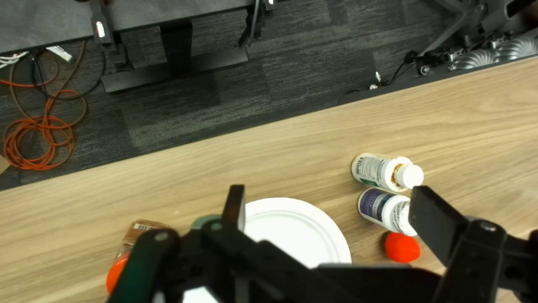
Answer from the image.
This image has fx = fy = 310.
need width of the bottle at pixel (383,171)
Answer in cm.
3.8 cm or so.
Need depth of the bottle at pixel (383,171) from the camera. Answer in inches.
The depth is 14.3 in.
